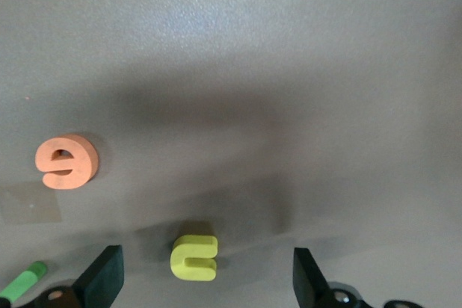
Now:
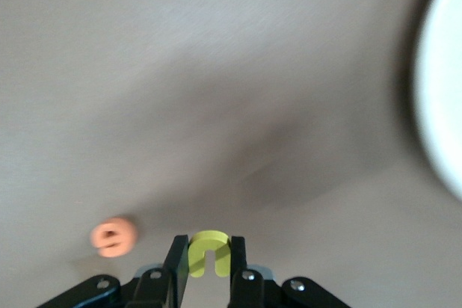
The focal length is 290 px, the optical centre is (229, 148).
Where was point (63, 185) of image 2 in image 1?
[9, 68]
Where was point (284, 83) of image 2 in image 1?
[360, 2]
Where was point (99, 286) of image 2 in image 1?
on the gripper
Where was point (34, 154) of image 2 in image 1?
out of view
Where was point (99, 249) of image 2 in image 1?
[45, 175]
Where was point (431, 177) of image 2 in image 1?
out of view
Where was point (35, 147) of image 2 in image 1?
out of view
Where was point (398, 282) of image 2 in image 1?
hidden
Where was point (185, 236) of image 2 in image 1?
on the gripper
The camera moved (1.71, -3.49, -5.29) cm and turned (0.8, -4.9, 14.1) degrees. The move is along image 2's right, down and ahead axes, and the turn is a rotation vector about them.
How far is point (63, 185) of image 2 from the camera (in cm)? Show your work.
In image 1: (9, 68)
Lens distortion: small
Without the rotation = (9, 68) rotated by (-0.8, 4.9, -14.1) degrees = (35, 126)
Parallax in y = 126 − 185 = -59 px
Pixels from centre = 126 − 148 = -22 px
Depth = (focal length × move down − pixels from centre × move ahead) ÷ parallax = (290 × (-3.49) − (-22) × (-5.29)) ÷ (-59) = (-1012.1 − 116.38) ÷ (-59) = -1128.48 ÷ (-59) = 19.1 cm
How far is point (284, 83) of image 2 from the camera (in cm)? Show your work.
In image 1: (360, 2)
Lens distortion: small
Without the rotation = (360, 2) rotated by (-0.8, 4.9, -14.1) degrees = (349, -30)
Parallax in y = -30 − 83 = -113 px
Pixels from centre = -30 − 148 = -178 px
Depth = (focal length × move down − pixels from centre × move ahead) ÷ parallax = (290 × (-3.49) − (-178) × (-5.29)) ÷ (-113) = (-1012.1 − 941.62) ÷ (-113) = -1953.72 ÷ (-113) = 17.3 cm
